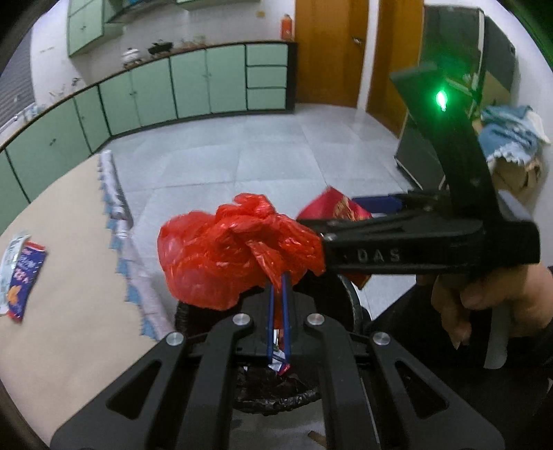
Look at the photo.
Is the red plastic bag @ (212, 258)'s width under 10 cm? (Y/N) Y.
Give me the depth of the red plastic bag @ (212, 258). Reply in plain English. The red plastic bag @ (212, 258) sits 11.2 cm from the camera.
